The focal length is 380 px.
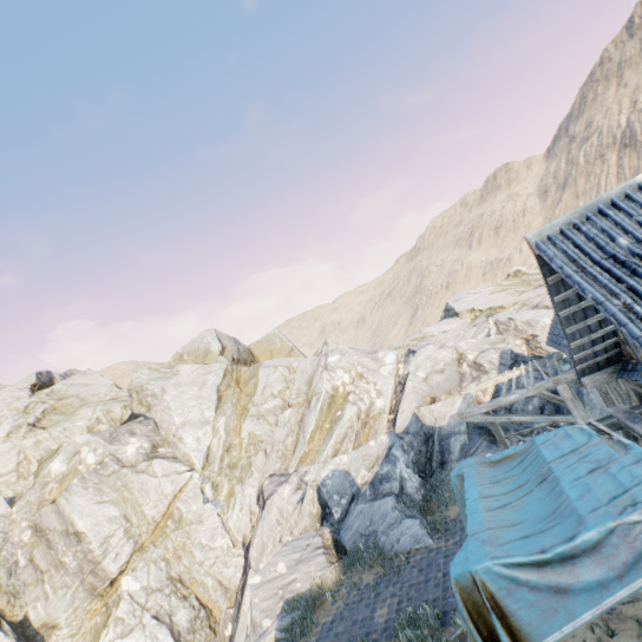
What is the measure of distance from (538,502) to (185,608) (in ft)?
62.2

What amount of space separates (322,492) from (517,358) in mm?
11052

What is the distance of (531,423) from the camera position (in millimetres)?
14599

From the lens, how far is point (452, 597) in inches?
353

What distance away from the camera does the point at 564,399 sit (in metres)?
10.1

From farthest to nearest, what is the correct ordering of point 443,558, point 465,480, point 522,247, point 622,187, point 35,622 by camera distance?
point 522,247 → point 35,622 → point 443,558 → point 465,480 → point 622,187

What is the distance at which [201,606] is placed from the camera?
18116mm

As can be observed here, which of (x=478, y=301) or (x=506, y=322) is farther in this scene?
(x=478, y=301)

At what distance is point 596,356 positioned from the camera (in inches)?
281

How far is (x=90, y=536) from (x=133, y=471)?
3278mm

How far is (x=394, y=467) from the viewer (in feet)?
50.2

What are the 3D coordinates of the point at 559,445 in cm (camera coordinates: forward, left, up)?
(635, -405, -210)

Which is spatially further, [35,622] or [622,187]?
[35,622]

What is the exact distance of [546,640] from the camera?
439 centimetres

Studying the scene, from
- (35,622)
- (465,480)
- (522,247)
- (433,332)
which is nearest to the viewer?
(465,480)

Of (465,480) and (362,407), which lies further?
(362,407)

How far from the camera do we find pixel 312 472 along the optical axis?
17.8 meters

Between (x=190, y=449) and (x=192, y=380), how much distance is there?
16.1ft

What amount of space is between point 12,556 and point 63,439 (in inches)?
236

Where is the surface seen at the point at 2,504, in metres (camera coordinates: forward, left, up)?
(21.43, 17.30, -9.97)

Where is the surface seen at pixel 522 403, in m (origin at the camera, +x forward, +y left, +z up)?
(15.31, -8.23, -3.33)

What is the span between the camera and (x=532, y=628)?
4431 mm

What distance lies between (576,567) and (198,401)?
73.6 ft
